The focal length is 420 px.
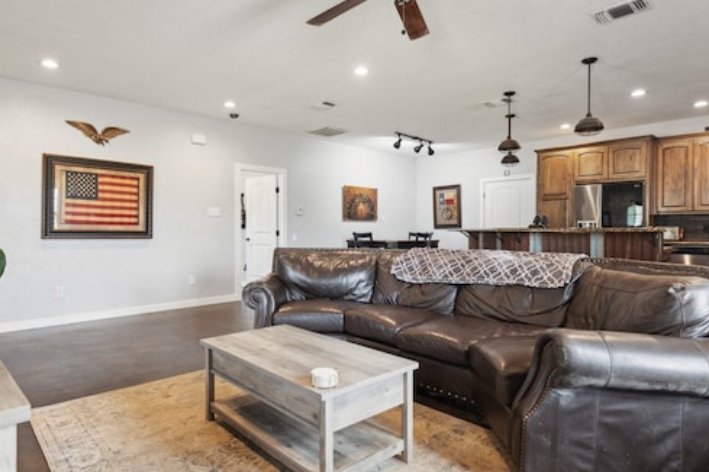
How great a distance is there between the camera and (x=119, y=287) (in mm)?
5068

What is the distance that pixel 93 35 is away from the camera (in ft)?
10.7

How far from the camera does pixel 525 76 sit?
435 cm

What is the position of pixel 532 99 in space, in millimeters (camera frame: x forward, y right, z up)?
(5155, 2164, 1678)

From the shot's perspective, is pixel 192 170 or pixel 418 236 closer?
pixel 192 170

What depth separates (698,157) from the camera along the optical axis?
5.77 metres

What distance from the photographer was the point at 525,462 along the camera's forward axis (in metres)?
1.78

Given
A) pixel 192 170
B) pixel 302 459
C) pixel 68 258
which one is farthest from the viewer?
pixel 192 170

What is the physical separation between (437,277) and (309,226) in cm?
424

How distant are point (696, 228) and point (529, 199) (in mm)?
2366

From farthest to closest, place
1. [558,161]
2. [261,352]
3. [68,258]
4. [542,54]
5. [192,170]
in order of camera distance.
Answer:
[558,161] → [192,170] → [68,258] → [542,54] → [261,352]

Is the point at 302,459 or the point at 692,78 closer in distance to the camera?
the point at 302,459

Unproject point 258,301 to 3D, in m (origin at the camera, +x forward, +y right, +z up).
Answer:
(3.34, -0.77, -0.52)

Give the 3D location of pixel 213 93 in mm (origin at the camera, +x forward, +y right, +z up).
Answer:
(4775, -1645, 1666)

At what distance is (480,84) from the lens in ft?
15.2

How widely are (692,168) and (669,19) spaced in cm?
356

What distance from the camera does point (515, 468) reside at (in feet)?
6.36

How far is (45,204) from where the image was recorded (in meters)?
4.49

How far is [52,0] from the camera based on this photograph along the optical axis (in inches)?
108

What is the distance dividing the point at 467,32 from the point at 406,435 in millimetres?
2946

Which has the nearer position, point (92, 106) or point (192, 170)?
point (92, 106)

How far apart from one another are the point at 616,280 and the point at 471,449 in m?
1.24

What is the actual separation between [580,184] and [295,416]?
638 centimetres
